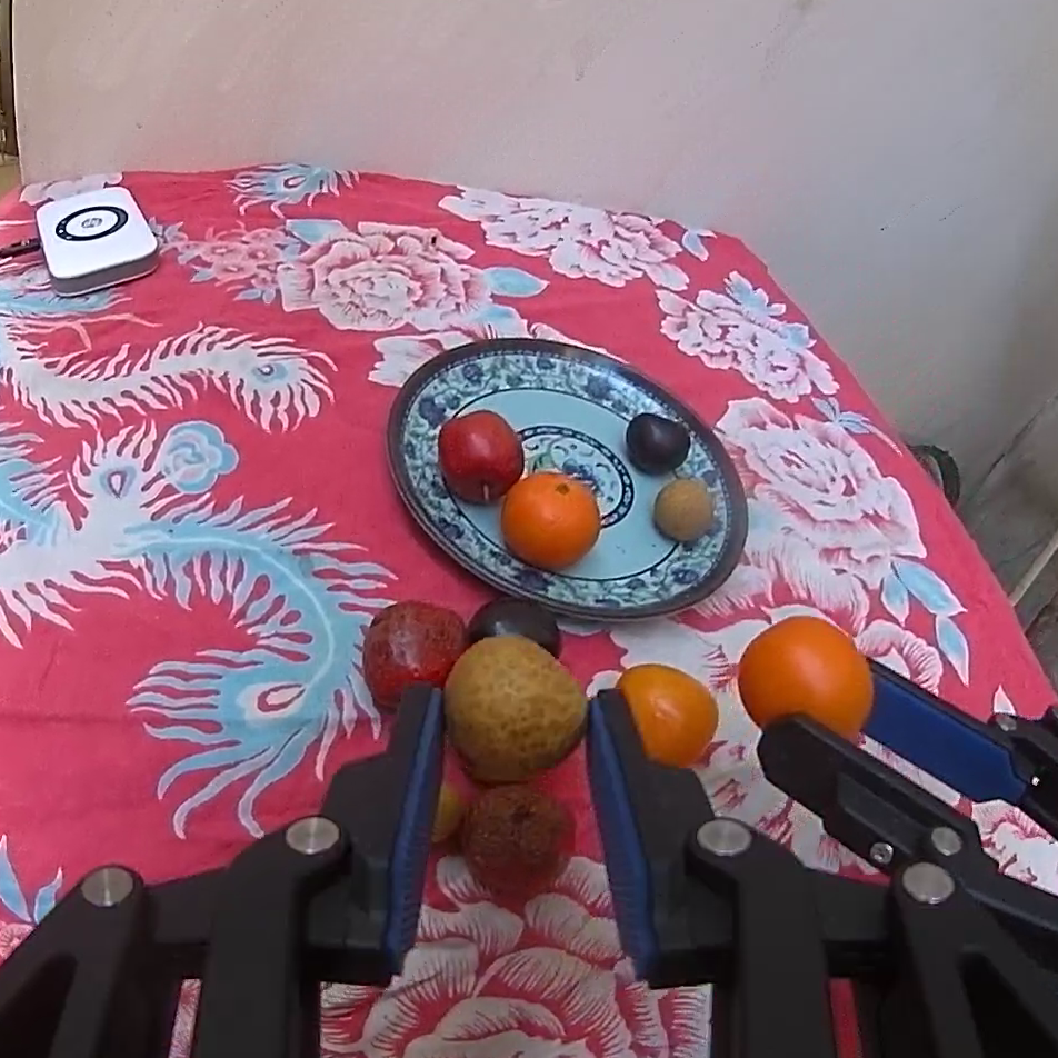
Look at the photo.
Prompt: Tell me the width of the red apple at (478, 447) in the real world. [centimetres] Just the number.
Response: 3.0

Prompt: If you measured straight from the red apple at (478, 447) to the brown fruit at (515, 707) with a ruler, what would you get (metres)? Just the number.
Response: 0.139

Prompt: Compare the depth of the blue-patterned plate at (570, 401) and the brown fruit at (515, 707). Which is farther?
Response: blue-patterned plate

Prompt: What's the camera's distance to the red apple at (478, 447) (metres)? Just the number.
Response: 0.235

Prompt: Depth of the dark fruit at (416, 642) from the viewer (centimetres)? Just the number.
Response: 18.3

